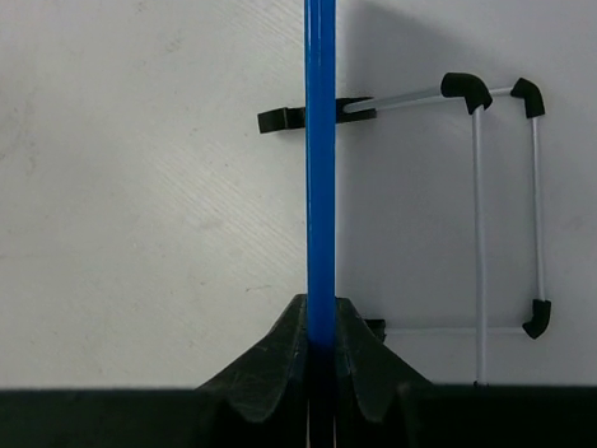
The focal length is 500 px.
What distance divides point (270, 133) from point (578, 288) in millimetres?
215

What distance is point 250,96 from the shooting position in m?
0.34

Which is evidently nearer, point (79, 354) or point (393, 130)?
point (393, 130)

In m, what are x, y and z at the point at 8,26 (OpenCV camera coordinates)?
(-0.222, -0.152, 0.395)

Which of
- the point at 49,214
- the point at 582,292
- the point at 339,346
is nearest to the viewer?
the point at 339,346

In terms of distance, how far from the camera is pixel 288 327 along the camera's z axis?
111 millimetres

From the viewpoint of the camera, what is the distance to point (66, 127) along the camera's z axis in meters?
0.39

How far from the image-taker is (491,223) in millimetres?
308

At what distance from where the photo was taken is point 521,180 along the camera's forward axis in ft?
0.98

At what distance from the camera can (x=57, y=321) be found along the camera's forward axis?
42.7 cm

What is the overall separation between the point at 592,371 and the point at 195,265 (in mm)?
279

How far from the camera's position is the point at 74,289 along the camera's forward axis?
0.42 metres

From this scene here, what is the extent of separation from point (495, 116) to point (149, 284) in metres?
0.28

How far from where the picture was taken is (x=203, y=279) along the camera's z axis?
0.38 m

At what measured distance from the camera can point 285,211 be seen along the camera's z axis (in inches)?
13.75

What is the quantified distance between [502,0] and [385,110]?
9.2 centimetres

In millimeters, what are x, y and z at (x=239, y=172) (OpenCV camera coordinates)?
(-41, -36, 355)

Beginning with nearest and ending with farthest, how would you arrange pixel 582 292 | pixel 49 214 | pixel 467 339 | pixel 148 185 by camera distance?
pixel 582 292 → pixel 467 339 → pixel 148 185 → pixel 49 214

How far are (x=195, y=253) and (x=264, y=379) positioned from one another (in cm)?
30.2

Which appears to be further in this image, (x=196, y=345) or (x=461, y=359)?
(x=196, y=345)

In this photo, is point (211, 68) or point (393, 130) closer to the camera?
point (393, 130)

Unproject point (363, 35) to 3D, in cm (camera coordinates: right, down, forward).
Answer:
(4.1, -11.9, 31.5)

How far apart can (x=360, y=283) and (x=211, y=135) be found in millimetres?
147
